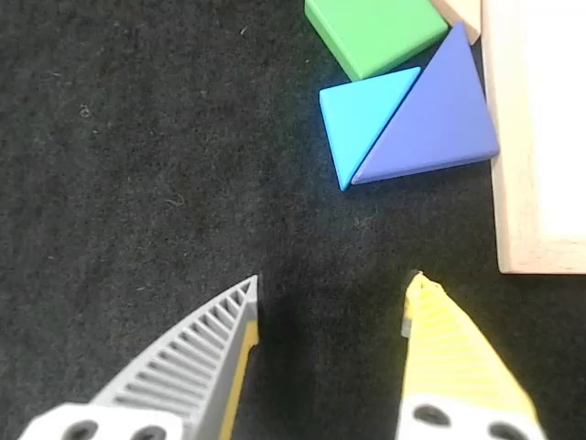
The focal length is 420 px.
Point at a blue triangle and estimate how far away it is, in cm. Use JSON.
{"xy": [363, 117], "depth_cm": 13.3}
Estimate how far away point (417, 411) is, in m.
0.074
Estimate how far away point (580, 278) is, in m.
0.135
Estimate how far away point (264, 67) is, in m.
0.147
